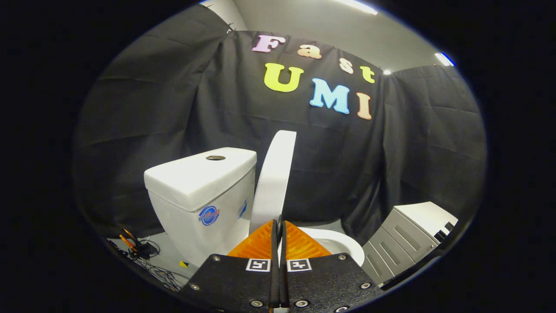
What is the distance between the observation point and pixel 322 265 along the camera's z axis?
61 millimetres

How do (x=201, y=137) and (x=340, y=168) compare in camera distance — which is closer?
(x=201, y=137)

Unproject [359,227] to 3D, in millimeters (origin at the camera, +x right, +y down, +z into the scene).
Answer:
(681, 649, 990)

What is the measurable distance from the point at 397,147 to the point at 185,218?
1.283 m

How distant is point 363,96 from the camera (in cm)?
103.6

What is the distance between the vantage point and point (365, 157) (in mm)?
1088

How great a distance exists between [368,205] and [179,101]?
1.724 meters

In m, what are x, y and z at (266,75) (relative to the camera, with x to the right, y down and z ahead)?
(-0.129, -0.810, 0.947)

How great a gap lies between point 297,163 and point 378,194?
74.4 centimetres

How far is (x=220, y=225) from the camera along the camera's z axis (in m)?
0.223

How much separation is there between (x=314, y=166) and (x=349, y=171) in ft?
1.060

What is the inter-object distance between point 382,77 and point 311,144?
1373mm

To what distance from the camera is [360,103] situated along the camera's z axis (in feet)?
3.401

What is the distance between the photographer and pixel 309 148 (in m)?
1.030

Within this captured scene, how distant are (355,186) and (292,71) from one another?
1.273 m

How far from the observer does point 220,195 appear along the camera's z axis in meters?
0.222

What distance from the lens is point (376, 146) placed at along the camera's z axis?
3.374ft

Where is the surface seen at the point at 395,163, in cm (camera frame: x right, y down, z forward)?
(87.6, 0.7, 84.4)

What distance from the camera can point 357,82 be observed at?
3.377 feet
